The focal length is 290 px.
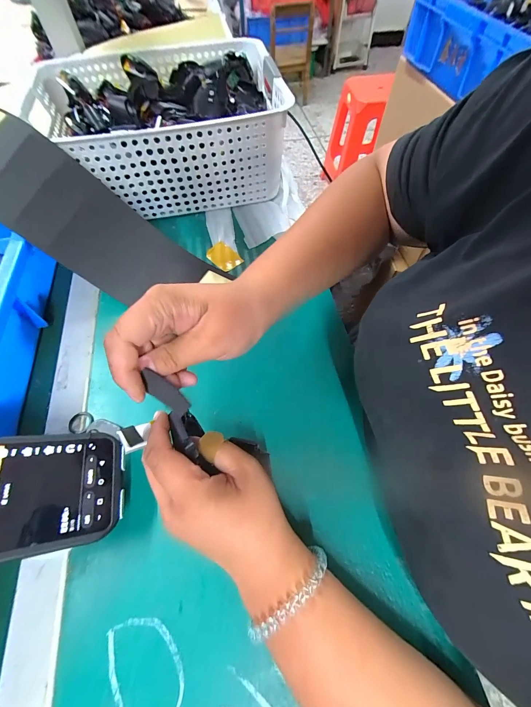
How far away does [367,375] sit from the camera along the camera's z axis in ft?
0.773

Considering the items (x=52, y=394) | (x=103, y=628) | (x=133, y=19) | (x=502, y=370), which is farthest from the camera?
(x=133, y=19)

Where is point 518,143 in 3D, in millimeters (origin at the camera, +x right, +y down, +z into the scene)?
(142, -118, 162)

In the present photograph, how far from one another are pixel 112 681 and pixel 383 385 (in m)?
0.290

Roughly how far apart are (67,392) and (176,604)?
23.1 centimetres

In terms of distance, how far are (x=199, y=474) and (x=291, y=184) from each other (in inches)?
18.52

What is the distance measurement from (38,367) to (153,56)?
515 millimetres

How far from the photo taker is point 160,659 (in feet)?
0.694

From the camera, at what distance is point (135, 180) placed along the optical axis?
384mm

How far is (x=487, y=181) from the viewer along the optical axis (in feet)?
0.590

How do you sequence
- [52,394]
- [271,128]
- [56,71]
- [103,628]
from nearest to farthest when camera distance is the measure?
1. [103,628]
2. [52,394]
3. [271,128]
4. [56,71]

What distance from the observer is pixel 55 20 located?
1.402 feet

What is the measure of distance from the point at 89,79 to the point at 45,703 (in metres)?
0.752

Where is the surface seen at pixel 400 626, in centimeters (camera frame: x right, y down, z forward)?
(10.3, 20.9, 22.0)

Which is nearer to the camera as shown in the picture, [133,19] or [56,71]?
[56,71]

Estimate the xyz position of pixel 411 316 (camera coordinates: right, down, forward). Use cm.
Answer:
(10.2, -2.5, 20.0)

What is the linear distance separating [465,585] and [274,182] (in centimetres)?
48.9

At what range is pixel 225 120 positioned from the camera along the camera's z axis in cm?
33.9

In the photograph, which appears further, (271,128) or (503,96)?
(271,128)

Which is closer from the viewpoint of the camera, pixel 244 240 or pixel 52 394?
pixel 52 394

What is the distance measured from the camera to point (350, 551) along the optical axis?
9.59 inches

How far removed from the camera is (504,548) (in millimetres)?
147

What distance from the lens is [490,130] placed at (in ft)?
0.592
